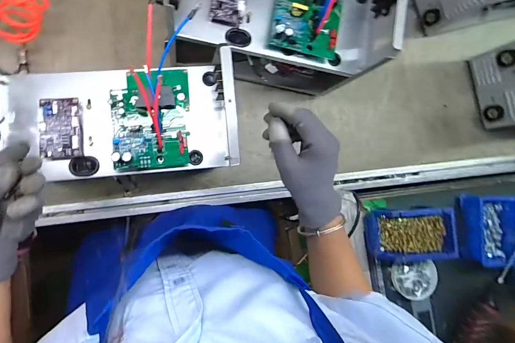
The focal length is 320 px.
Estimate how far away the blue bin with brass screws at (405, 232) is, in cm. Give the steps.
Endpoints: (365, 237), (457, 233)
Real size: about 19.4 cm
Size in pixels = sqrt((457 - 365)^2 + (237 - 233)^2) = 92 px
Depth = focal length * real size / size in pixels = 320 * 19.4 / 92 = 67.5 cm
